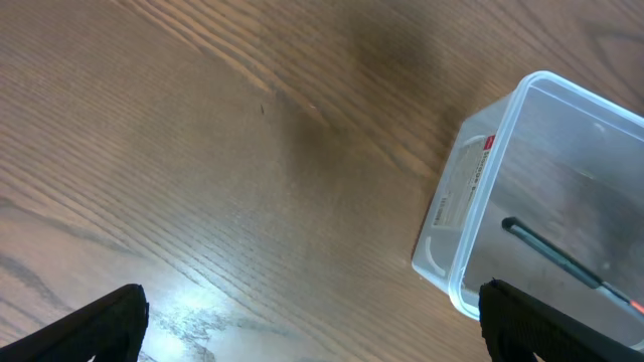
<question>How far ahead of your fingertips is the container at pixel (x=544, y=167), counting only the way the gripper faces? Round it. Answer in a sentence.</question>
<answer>In the pointing direction, the distance still to close between the jaws and the container at pixel (x=544, y=167) is 25 centimetres.</answer>
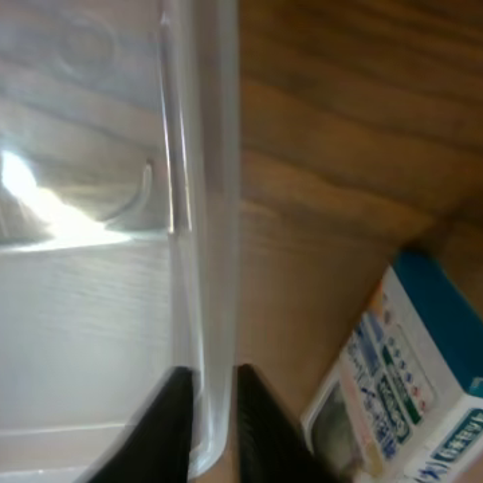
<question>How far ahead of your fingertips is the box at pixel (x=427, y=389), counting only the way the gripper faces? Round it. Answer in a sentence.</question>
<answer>In the pointing direction, the distance still to close between the jaws and the box at pixel (x=427, y=389) is 5 centimetres.</answer>
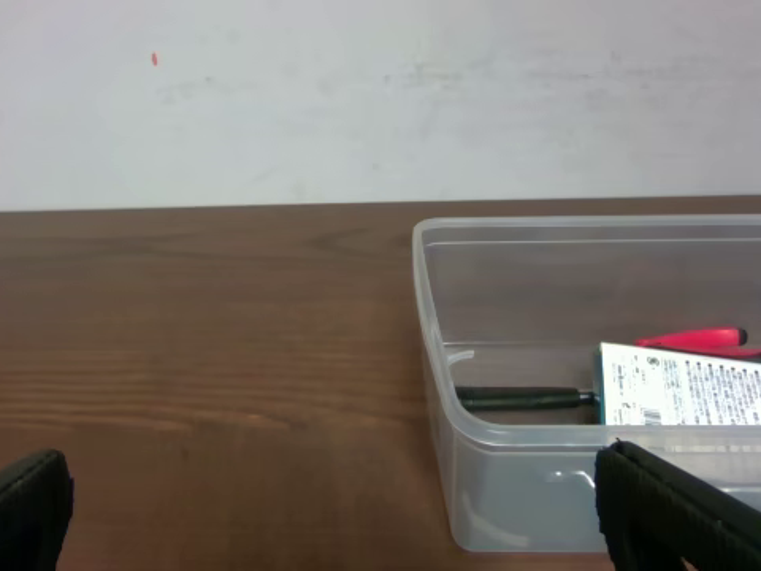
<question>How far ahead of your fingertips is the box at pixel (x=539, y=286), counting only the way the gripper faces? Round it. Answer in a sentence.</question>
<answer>In the pointing direction, the distance still to close between the jaws and the box at pixel (x=539, y=286) is 26 centimetres.</answer>
